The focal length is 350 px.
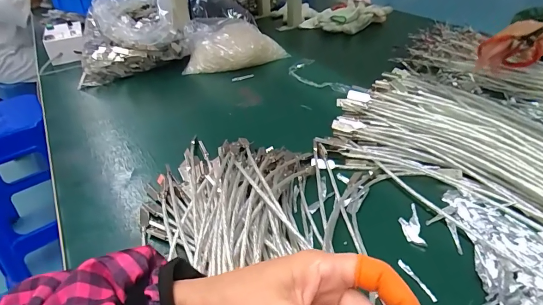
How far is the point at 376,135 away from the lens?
19.74 inches

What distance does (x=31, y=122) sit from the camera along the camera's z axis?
1.140 metres

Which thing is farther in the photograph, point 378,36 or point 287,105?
point 378,36

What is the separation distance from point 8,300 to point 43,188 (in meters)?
1.501

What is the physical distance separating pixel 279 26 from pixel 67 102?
616 mm

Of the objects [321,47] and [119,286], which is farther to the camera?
[321,47]

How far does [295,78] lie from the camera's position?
0.706m

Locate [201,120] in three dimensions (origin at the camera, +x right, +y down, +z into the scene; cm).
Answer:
(-12.8, -5.9, 63.4)

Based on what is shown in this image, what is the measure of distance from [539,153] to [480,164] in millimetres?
59

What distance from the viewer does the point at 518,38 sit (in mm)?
524

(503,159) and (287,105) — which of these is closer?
(503,159)

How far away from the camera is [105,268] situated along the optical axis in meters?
0.237

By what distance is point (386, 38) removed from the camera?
0.882 meters

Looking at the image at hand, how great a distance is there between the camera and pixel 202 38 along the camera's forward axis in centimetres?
75.6

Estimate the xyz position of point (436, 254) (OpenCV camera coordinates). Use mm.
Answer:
(169, 105, 369)

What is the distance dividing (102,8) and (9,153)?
67.9 centimetres

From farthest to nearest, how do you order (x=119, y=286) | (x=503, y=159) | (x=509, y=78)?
1. (x=509, y=78)
2. (x=503, y=159)
3. (x=119, y=286)

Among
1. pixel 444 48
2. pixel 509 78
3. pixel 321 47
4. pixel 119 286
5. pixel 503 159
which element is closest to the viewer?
pixel 119 286

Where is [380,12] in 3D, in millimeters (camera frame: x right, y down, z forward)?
(293, -378, 945)

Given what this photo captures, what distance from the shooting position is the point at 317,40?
926 mm

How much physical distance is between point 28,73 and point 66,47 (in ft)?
3.122

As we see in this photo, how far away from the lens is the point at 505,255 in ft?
1.159

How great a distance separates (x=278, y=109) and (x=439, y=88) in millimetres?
285
